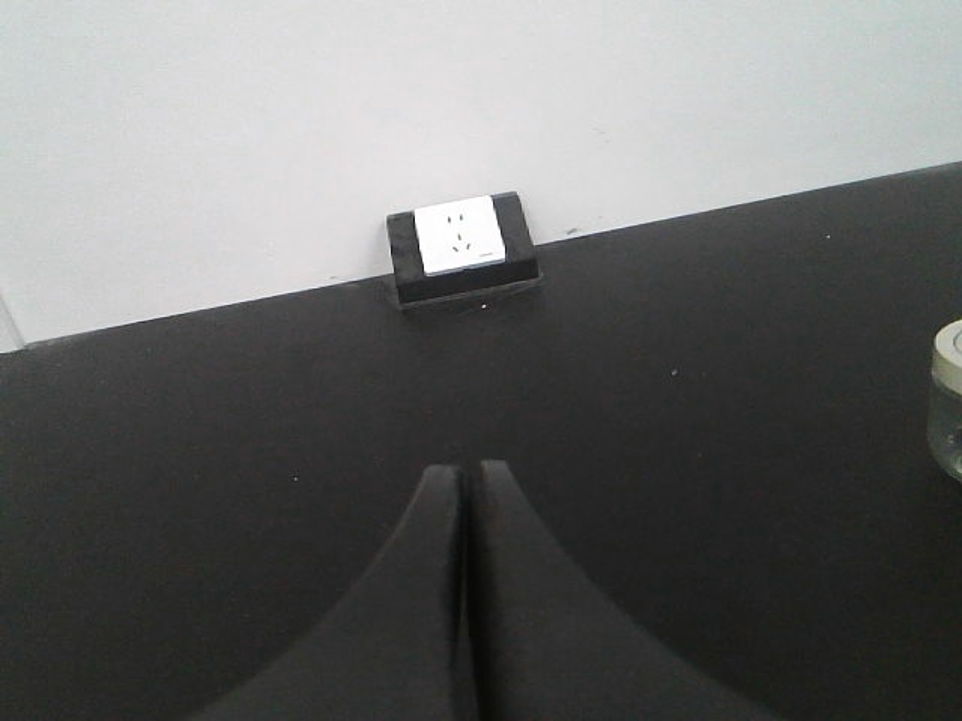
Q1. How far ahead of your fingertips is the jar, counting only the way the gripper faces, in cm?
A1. ~25.3 cm

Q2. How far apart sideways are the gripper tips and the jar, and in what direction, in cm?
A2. 25.9 cm to the right

